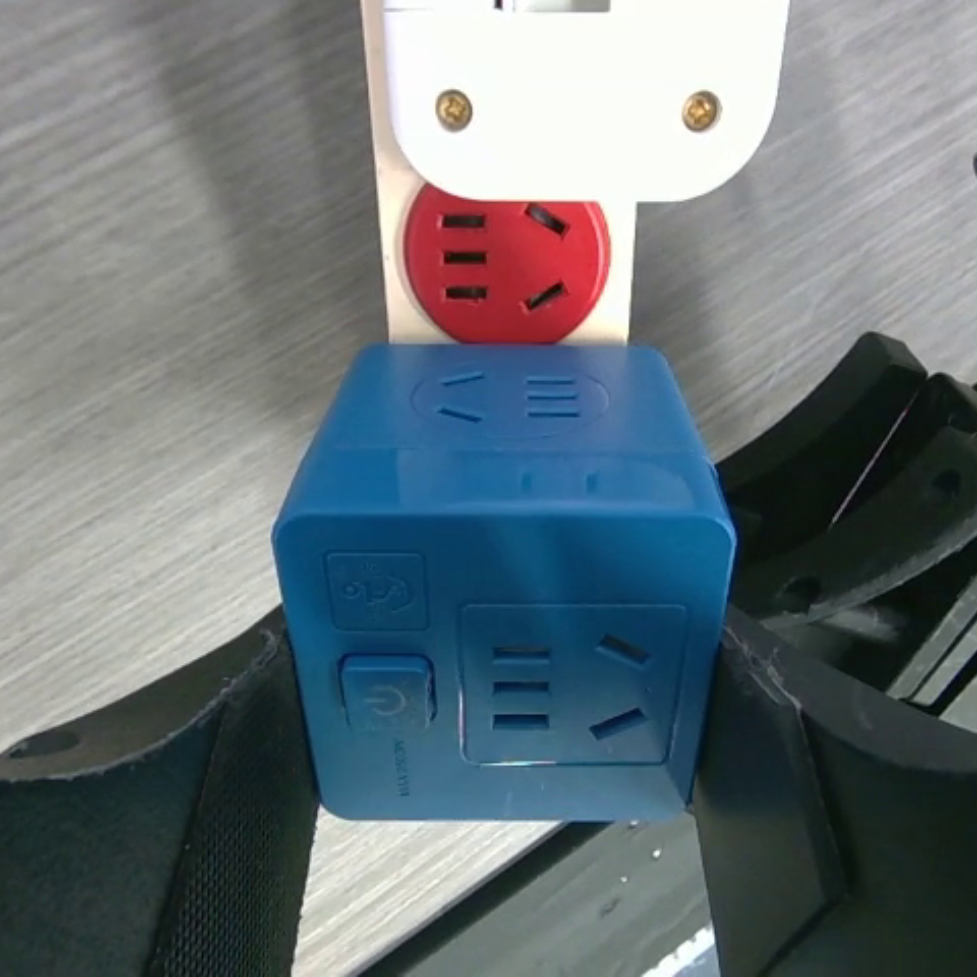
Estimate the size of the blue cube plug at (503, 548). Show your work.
Real span ≈ 7.7 cm
Edges: (503, 347), (503, 819)
Span in the image = 819 - 347 = 472 px
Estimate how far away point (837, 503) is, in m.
0.20
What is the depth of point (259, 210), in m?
0.19
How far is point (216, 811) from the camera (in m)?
0.08
